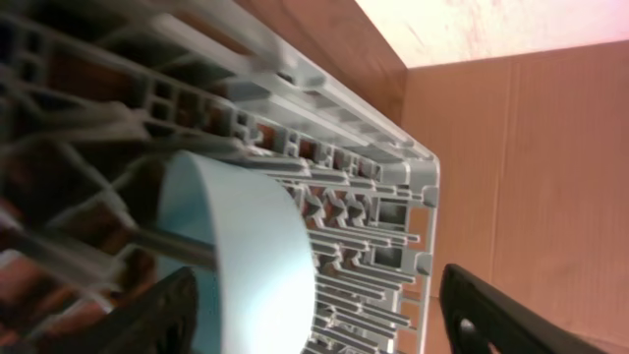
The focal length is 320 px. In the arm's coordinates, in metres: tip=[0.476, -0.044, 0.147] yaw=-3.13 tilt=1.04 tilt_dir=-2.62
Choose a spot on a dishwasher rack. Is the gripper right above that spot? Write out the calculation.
Dishwasher rack: at (169, 74)
Where the gripper would land: (246, 276)
Gap right in the picture ≈ 0.033 m (measured parallel to the ground, though from here the point appears left of the landing spot)
Gap up in the picture ≈ 0.097 m
Picture right, in the arm's axes = (cos(yaw), sin(yaw)) = (cos(-3.13), sin(-3.13)) = (-1.000, -0.012)
Picture up, in the arm's axes = (-sin(yaw), cos(yaw)) = (0.012, -1.000)
Move = gap right * picture right + gap up * picture up = 0.033 * (-1.000, -0.012) + 0.097 * (0.012, -1.000) = (-0.032, -0.097) m
Goal = tip + move = (0.476, -0.044) + (-0.032, -0.097) = (0.444, -0.141) m
Distance to move = sqrt((-0.032)^2 + (-0.097)^2) = 0.102 m
Lined up (within 0.02 m)? 0.102 >= 0.02, so no
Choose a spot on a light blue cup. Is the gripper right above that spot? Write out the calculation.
Light blue cup: at (228, 207)
Where the gripper would land: (246, 276)
Gap right in the picture ≈ 0.001 m
Gap up in the picture ≈ 0.023 m
Picture right, in the arm's axes = (cos(yaw), sin(yaw)) = (cos(-3.13), sin(-3.13)) = (-1.000, -0.012)
Picture up, in the arm's axes = (-sin(yaw), cos(yaw)) = (0.012, -1.000)
Move = gap right * picture right + gap up * picture up = 0.001 * (-1.000, -0.012) + 0.023 * (0.012, -1.000) = (-0.001, -0.023) m
Goal = tip + move = (0.476, -0.044) + (-0.001, -0.023) = (0.475, -0.067) m
Distance to move = sqrt((-0.001)^2 + (-0.023)^2) = 0.023 m
Lined up (within 0.02 m)? 0.023 >= 0.02, so no
